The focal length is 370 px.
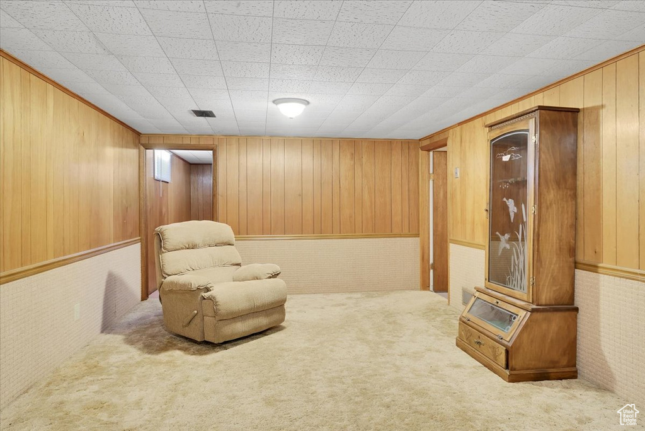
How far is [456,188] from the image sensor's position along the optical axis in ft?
14.2

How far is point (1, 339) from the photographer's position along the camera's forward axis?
87.4 inches

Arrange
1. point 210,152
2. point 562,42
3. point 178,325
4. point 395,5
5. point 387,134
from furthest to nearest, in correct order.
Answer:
1. point 210,152
2. point 387,134
3. point 178,325
4. point 562,42
5. point 395,5

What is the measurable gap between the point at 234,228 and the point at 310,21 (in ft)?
11.6

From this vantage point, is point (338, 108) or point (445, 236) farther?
point (445, 236)

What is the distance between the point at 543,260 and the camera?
2574 millimetres

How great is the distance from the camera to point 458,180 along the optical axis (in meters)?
4.26

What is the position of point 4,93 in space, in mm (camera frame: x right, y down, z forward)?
(-1934, -744, 2271)

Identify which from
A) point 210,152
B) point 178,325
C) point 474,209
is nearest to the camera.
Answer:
point 178,325

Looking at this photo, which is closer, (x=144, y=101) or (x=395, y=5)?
(x=395, y=5)

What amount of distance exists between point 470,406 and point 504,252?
124 centimetres

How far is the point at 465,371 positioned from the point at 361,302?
2.06 metres

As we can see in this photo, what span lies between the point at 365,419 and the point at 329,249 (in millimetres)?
3215

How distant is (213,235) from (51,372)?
178 centimetres

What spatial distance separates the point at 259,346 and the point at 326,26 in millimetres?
2476

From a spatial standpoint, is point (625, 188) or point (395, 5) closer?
point (395, 5)

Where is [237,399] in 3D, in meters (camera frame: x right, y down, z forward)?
(-0.52, 1.12, 2.28)

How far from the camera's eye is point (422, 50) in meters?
2.29

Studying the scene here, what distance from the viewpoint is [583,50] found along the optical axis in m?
2.27

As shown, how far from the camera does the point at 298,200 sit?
5.14 meters

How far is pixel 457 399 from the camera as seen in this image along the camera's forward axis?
2.26 m

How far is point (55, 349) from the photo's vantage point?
108 inches

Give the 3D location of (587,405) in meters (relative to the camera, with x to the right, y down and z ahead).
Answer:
(1.58, 1.13, 2.21)
